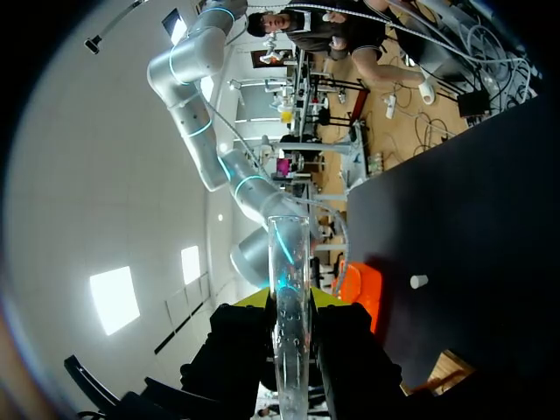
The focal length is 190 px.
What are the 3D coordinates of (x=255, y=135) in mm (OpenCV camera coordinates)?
(-1074, -2648, 5369)

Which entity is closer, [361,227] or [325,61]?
[361,227]

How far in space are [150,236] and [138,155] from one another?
1.02 m

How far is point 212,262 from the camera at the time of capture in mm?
3704

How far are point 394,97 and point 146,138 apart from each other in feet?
8.94

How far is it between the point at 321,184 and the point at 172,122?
140.78 inches

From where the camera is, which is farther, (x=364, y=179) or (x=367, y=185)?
(x=364, y=179)

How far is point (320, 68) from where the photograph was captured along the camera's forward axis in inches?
131.64

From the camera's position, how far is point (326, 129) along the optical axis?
3765mm

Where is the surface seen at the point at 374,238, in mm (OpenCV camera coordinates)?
(222, 50, 445)

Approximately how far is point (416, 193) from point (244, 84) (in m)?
6.89

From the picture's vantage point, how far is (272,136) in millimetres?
5359

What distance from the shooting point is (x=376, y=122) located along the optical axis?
1.62 m

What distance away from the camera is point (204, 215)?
11.906 feet

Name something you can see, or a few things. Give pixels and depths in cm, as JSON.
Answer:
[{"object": "test tube", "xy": [289, 298], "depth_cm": 10.4}]

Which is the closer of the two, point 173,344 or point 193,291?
point 173,344

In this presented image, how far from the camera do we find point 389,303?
34.5 centimetres

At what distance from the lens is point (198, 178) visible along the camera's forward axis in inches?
130.14
